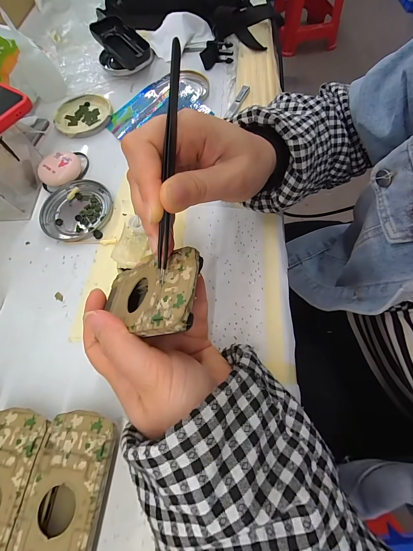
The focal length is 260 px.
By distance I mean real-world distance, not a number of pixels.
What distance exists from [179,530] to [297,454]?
6.7 cm

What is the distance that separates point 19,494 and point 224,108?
433mm

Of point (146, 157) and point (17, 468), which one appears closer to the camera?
point (146, 157)

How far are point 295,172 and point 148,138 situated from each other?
0.439 ft

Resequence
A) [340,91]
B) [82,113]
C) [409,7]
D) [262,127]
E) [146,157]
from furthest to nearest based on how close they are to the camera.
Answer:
1. [409,7]
2. [82,113]
3. [340,91]
4. [262,127]
5. [146,157]

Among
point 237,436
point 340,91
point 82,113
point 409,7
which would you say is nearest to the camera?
point 237,436

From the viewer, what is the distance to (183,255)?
0.537 ft

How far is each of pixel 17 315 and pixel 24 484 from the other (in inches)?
5.24

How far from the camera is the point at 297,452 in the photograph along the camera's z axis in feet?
0.513

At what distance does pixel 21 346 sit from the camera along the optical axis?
267 mm

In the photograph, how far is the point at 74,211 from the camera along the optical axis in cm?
30.7

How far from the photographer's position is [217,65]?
36.9cm

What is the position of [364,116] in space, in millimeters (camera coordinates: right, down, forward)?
(164, -165, 237)

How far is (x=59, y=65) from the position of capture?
0.401 m

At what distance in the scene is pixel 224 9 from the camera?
0.346m

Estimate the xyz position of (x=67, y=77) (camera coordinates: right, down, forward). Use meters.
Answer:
(-0.229, -0.329, 0.389)

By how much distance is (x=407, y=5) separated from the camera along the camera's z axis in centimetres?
152.1

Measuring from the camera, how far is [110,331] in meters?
0.167

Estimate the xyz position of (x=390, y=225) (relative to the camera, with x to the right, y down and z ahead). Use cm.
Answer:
(16.3, -4.6, 22.1)

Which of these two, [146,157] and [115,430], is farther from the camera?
[115,430]

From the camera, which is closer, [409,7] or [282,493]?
[282,493]

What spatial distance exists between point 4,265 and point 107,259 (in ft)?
0.372

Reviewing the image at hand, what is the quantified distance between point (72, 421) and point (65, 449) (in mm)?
16
